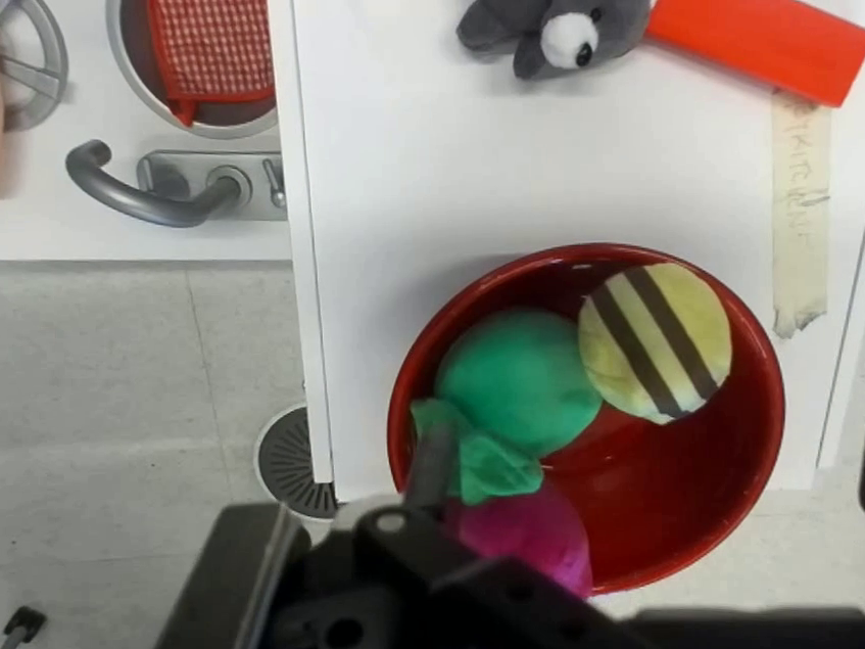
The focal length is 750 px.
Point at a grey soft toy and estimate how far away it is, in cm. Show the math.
Pixel: (551, 32)
Opposite edges: (460, 39), (640, 39)
Span in pixels = 640 − 460 = 180 px
Actual span ≈ 6.5 cm
Distance = focal length × actual span / span in pixels = 750 × 6.5 / 180 = 27.1 cm
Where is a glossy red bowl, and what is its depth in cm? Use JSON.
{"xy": [674, 501], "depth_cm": 34.4}
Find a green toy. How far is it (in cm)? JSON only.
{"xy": [521, 382], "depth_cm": 27.5}
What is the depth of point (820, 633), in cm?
9.3
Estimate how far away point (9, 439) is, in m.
1.19
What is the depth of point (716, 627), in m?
0.10
